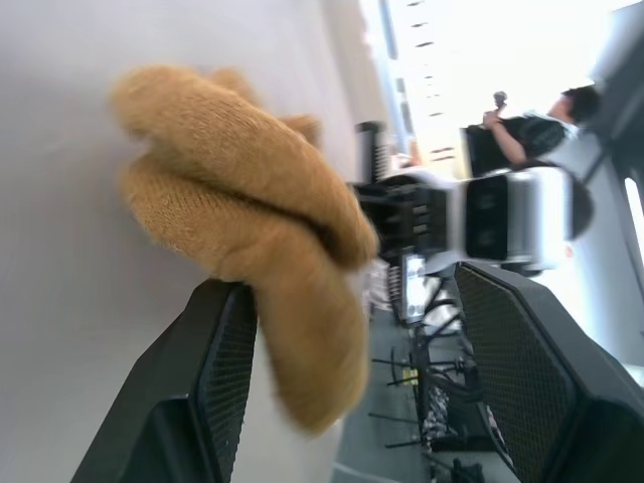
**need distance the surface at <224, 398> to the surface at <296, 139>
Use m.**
0.05

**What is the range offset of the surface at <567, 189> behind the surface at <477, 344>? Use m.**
0.08

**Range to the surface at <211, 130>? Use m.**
0.07

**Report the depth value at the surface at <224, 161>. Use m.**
0.08

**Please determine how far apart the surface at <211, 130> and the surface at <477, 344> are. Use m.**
0.07

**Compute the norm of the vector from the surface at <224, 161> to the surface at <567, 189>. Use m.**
0.16

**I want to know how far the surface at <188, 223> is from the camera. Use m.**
0.08

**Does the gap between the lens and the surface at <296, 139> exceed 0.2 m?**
No

